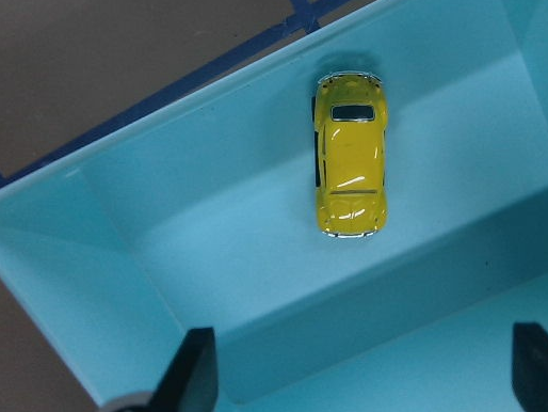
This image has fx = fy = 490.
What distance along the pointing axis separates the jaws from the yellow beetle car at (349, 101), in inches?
Approx. 5.7in.
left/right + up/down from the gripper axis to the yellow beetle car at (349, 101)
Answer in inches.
Right by 0.1in, up by 3.1in.
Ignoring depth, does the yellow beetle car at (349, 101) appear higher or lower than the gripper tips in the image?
Higher.
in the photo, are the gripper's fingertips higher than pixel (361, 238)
No.
